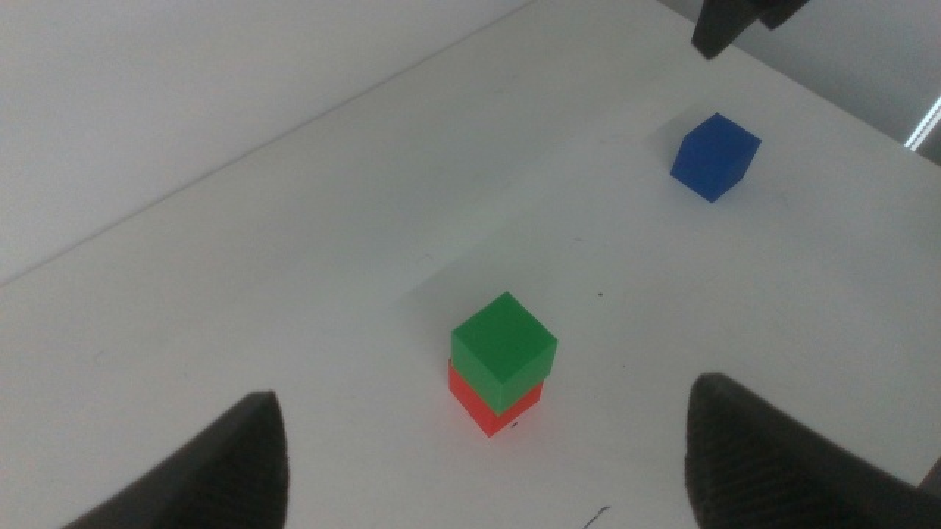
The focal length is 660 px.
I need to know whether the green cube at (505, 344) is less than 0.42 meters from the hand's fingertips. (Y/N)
Y
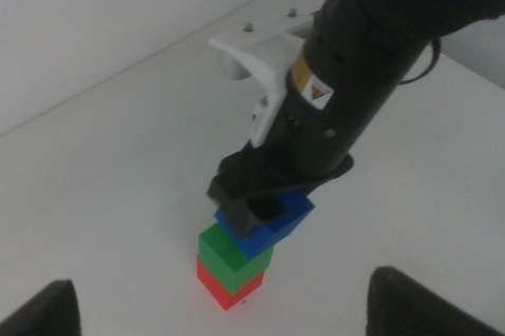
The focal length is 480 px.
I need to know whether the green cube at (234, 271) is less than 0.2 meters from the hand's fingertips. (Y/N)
N
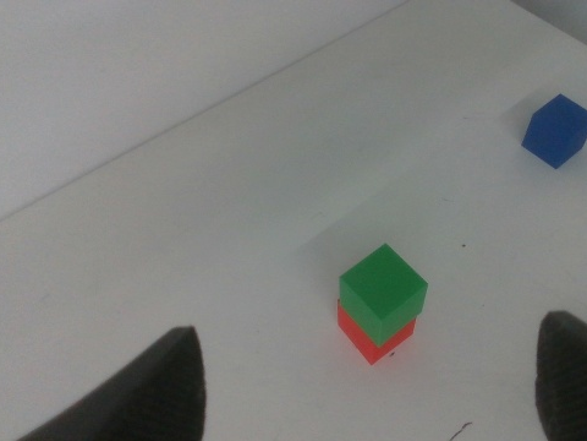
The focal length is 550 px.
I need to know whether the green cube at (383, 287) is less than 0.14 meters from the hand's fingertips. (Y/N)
N
